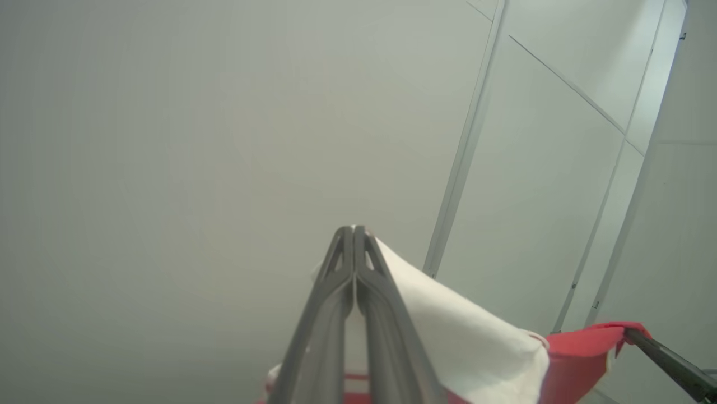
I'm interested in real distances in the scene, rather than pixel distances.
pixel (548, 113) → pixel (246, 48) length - 37.5 inches
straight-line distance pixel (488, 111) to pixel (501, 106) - 2.3 inches
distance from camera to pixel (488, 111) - 31.3 inches
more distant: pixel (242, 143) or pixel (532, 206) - pixel (532, 206)
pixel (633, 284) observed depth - 42.8 inches
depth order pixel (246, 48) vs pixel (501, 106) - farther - pixel (501, 106)
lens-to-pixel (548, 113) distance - 36.0 inches
